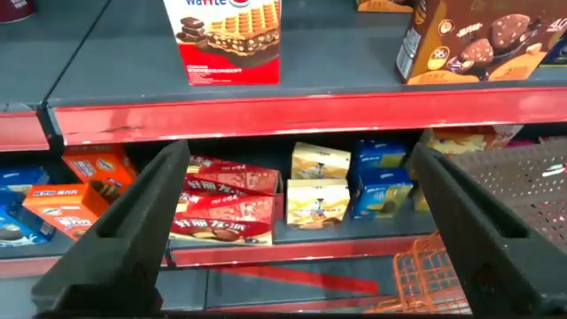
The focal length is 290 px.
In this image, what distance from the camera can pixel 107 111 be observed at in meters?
0.328

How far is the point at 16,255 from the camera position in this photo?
63.2cm

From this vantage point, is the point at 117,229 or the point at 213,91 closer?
the point at 117,229

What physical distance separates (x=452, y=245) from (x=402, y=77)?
0.290 meters

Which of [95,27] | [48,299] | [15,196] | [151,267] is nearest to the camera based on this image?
[48,299]

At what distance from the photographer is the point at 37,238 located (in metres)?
0.639

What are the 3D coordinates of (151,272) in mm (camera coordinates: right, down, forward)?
(-37, 33, 84)

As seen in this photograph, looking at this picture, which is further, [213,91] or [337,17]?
[337,17]

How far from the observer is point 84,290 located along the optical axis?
6.3 centimetres

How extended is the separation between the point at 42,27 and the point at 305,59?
38.3 cm

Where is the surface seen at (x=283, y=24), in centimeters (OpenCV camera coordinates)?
(0.7, -19.6, 42.5)

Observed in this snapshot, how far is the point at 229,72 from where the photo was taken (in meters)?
0.328

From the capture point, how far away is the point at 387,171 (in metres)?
0.666

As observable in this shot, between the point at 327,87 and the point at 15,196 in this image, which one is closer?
the point at 327,87

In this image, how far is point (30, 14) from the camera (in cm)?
44.8

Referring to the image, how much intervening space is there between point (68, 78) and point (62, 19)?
164 millimetres

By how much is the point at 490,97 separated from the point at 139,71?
16.67 inches

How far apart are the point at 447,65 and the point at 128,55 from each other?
38.8 cm

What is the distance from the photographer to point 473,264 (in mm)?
82

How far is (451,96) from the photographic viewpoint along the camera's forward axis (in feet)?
1.112

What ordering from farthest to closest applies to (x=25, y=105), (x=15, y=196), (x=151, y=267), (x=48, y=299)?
(x=15, y=196) → (x=25, y=105) → (x=151, y=267) → (x=48, y=299)

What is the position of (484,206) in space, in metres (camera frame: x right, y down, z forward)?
(0.062, 0.015, 0.086)

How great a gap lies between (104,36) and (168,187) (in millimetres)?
403
